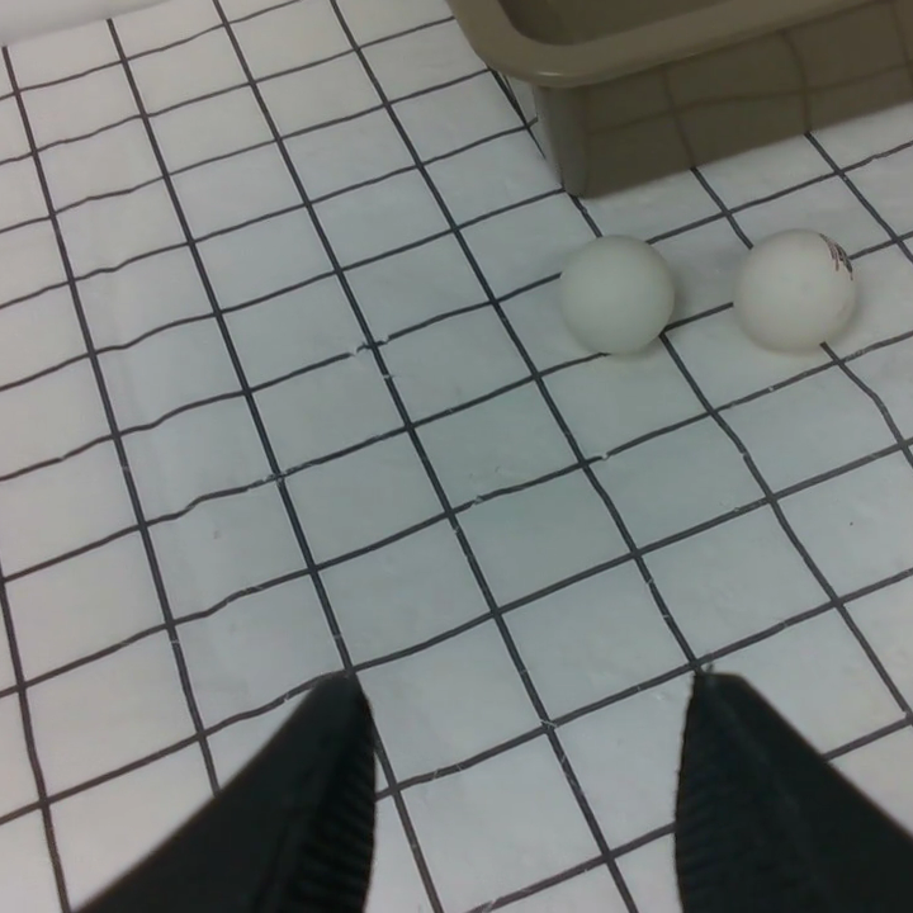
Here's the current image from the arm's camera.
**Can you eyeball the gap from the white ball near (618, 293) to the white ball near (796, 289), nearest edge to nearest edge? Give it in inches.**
0.8

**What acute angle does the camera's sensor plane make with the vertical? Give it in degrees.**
56

